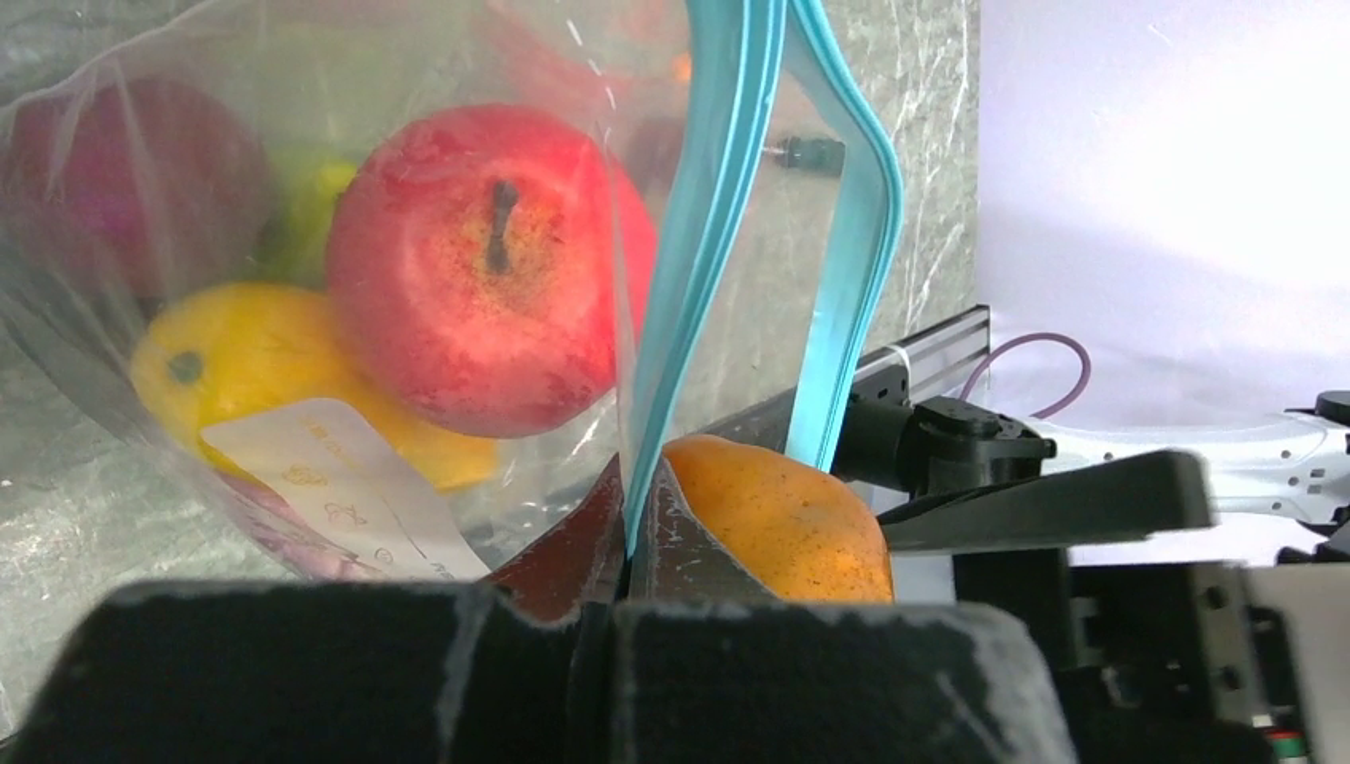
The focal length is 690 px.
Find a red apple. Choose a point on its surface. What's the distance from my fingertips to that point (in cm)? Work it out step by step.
Where the fingertips would meet: pixel (645, 467), depth ≈ 14.9 cm
Red apple: pixel (132, 163), depth ≈ 22.3 cm
Ahead = object depth - fingertip depth = 22.3 - 14.9 = 7.4 cm
Right of the fingertips ≈ -17.1 cm
Down from the fingertips ≈ -9.1 cm
Distance = sqrt(ahead^2 + right^2 + down^2) = sqrt(7.4^2 + (-17.1)^2 + (-9.1)^2) = 20.7 cm
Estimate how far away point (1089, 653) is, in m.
0.203
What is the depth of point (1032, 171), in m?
0.644
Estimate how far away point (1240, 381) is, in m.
0.573
